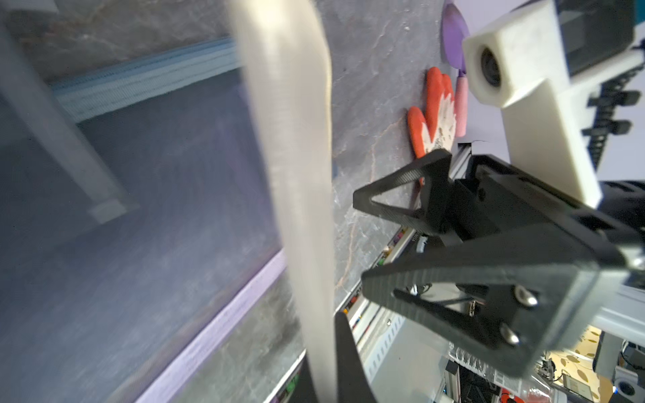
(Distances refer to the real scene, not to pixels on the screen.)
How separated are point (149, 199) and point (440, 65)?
0.43 m

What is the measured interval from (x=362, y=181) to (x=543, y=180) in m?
0.16

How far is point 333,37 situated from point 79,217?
213mm

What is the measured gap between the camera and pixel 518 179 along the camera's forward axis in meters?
0.12

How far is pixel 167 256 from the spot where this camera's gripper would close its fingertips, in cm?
10.2

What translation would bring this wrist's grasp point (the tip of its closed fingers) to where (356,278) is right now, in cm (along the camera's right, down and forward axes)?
(3.8, 4.0, 18.1)

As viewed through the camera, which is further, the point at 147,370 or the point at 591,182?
the point at 147,370

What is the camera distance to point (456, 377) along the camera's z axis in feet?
2.05

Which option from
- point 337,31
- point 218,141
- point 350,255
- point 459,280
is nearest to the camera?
point 459,280

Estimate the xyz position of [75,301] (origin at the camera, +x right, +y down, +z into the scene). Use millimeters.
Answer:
(-119, 46, 108)

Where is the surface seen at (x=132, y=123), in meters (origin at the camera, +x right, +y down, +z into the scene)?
(-0.098, -0.036, 0.115)

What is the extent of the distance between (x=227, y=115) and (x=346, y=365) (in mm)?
144

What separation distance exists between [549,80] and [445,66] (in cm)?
35.2

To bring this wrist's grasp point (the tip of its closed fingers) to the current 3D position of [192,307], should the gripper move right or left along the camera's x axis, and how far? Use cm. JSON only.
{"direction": "left", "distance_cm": 8.6}

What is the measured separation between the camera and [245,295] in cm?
17.3

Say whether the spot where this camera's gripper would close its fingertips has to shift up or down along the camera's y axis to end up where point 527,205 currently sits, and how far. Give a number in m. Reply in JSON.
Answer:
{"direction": "up", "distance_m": 0.048}

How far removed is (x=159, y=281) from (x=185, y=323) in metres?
0.03

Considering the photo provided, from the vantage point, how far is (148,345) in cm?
13.2

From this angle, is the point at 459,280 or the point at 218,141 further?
the point at 218,141

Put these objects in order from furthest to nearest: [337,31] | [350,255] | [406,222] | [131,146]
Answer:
[350,255] > [337,31] > [406,222] > [131,146]

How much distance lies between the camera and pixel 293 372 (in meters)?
0.22

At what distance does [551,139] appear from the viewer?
0.10 metres

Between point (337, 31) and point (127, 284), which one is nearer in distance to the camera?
point (127, 284)

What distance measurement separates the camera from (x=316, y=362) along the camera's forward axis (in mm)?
68

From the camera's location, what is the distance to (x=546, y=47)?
0.08 meters

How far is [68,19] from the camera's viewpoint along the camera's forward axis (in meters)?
0.10

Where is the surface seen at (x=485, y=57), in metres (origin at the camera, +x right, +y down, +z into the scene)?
(0.068, -0.056, 0.096)
